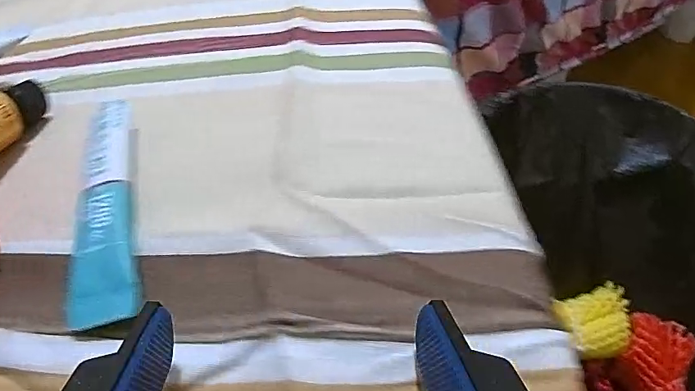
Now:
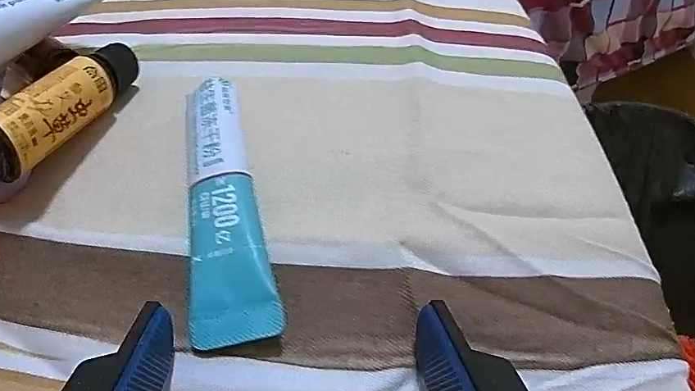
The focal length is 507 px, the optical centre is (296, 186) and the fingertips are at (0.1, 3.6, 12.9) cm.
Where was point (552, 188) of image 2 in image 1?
[419, 169]
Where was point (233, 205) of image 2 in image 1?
[109, 208]
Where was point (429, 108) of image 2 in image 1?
[302, 107]
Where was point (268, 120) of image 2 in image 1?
[157, 133]
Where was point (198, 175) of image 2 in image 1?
[85, 185]
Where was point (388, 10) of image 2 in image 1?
[280, 20]
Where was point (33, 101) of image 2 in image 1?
out of view
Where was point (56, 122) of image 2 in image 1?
out of view
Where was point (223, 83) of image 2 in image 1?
[119, 104]
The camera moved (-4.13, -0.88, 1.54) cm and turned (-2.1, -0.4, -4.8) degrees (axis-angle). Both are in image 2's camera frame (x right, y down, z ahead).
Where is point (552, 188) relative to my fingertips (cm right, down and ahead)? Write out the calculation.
Match in image 1: (419, 169)
Lens distortion: too large to triangulate
Depth ≈ 15.0 cm
Right of the camera ≈ 8.4 cm
Down from the camera ≈ 0.0 cm
From the fingertips = (right, down, depth) - fingertips = (8.4, 0.0, 15.0) - (0.1, 3.6, 12.9) = (8.3, -3.6, 2.1) cm
If I closed now, would that point be between the fingertips? no
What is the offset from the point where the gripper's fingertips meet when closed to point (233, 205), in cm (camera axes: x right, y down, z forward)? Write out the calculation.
Match in image 1: (109, 208)
Lens distortion: too large to triangulate
Depth ≈ 13.9 cm
Right of the camera = (x - centre x) × depth / focal length = (233 - 296) × 13.9 / 507 = -1.7 cm
Down from the camera = (y - centre y) × depth / focal length = (205 - 186) × 13.9 / 507 = 0.5 cm
From the fingertips = (right, down, depth) - fingertips = (-1.7, 0.5, 13.9) - (0.1, 3.6, 12.9) = (-1.8, -3.1, 1.0) cm
If I closed now, would that point be between the fingertips? no
